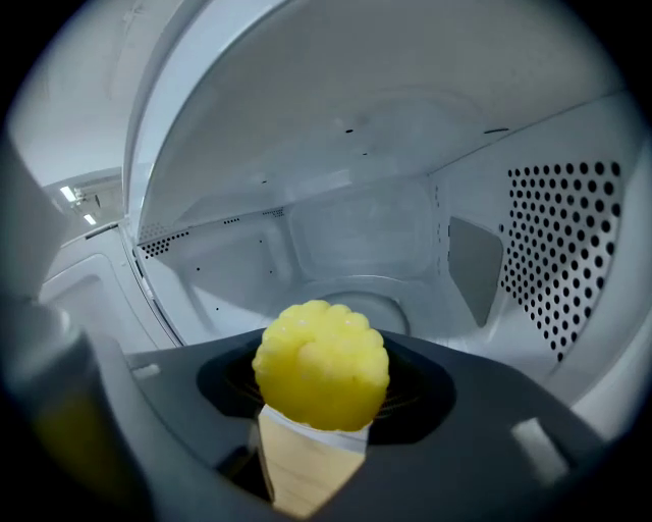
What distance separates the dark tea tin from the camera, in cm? I don't see any dark tea tin in this image.
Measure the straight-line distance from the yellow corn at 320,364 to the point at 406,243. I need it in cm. Approx. 24.5 centimeters
